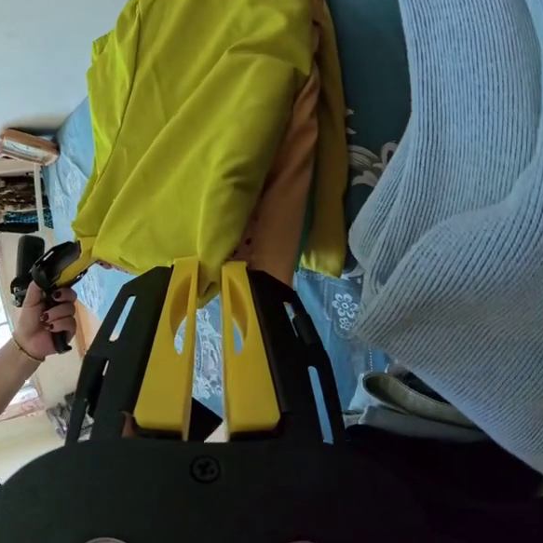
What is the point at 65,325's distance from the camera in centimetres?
27.4

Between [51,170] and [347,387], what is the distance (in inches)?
71.56

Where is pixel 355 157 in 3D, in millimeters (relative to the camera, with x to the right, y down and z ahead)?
(101, -127, 282)

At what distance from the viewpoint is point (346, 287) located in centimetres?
34.7

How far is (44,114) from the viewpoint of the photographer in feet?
2.392

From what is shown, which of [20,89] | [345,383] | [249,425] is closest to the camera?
[249,425]

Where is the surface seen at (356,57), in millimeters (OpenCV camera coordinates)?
(115, -243, 241)

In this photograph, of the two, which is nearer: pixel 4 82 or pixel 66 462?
pixel 66 462

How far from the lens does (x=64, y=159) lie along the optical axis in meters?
0.965

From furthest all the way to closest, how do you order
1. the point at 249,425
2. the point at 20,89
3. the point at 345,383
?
the point at 20,89
the point at 345,383
the point at 249,425

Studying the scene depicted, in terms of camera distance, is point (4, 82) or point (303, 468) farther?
point (4, 82)

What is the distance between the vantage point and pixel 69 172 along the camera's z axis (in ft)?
3.148

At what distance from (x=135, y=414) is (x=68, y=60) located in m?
0.927

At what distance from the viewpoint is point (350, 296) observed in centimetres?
34.9

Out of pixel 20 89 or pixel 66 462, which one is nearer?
pixel 66 462

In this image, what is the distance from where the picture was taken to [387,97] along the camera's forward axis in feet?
0.815

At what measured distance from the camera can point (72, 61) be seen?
454 mm

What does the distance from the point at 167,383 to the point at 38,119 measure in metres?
1.455

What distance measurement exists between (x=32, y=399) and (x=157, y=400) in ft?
16.587

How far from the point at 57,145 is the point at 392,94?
1.522 meters

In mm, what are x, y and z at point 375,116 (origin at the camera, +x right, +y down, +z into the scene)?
(128, -172, 263)

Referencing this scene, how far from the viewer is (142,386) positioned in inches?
2.40

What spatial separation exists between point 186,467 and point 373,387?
0.249 metres
